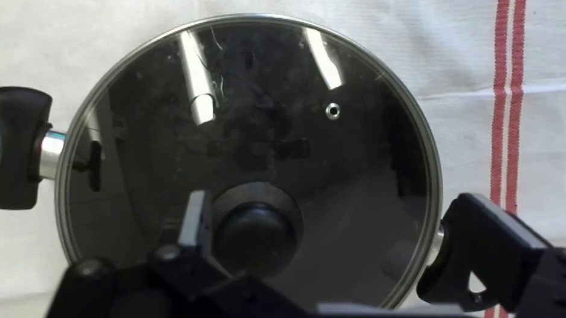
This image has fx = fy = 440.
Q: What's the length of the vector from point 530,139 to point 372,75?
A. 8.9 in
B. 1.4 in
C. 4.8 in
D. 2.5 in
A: A
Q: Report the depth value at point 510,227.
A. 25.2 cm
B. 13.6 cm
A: B
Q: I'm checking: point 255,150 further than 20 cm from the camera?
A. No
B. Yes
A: B
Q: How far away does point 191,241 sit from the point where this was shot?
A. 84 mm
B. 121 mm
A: B
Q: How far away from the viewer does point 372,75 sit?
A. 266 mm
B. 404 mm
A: A
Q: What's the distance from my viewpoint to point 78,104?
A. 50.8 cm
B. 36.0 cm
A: B
